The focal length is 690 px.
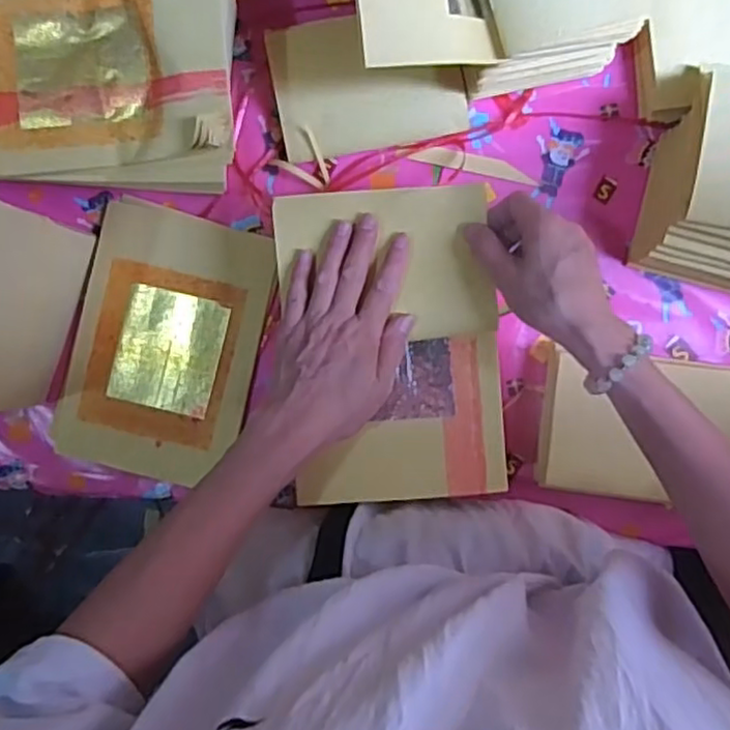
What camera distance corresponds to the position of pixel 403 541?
19.19 inches

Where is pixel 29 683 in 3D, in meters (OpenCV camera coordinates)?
(-0.172, 0.159, 0.379)

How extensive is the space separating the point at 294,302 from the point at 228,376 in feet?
0.48

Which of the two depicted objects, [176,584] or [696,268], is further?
[696,268]

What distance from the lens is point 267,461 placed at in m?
0.46

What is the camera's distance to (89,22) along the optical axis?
1.641 ft

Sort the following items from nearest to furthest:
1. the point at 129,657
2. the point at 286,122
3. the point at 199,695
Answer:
the point at 199,695 < the point at 129,657 < the point at 286,122

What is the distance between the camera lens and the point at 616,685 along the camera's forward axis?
283 mm

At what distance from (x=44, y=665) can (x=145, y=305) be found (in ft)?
1.01

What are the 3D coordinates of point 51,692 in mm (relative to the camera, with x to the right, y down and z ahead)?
(-160, 163, 378)

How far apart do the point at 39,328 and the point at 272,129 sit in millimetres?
262

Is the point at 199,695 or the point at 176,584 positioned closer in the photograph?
the point at 199,695

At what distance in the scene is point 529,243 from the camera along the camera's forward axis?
465 millimetres

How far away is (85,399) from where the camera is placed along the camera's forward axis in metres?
0.63

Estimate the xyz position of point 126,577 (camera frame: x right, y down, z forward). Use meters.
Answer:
(-0.138, 0.119, 0.420)

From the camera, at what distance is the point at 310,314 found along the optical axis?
0.50m

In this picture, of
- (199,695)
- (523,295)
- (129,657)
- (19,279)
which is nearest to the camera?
(199,695)

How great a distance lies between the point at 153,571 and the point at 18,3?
16.72 inches

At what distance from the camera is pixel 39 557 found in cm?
138.3

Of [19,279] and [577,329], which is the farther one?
[19,279]

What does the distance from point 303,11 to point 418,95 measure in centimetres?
12.9

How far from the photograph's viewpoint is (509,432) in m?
0.63

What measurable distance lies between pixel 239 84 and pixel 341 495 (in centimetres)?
36.4
